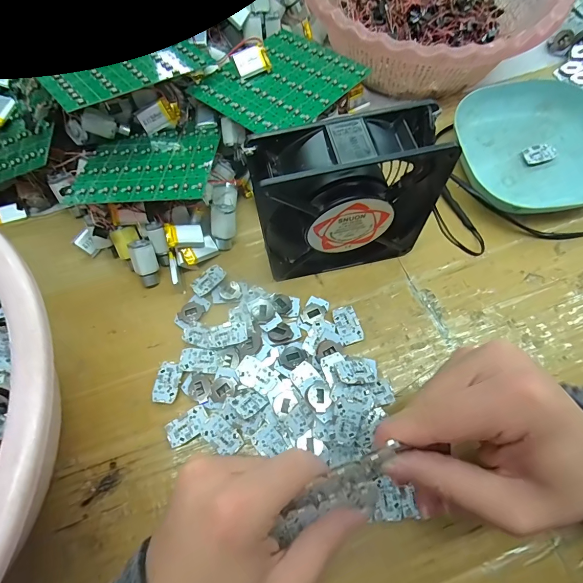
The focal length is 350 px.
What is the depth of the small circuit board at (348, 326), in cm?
27.0
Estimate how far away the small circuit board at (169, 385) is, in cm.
25.5
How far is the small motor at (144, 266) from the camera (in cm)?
28.5
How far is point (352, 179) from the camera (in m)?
0.221
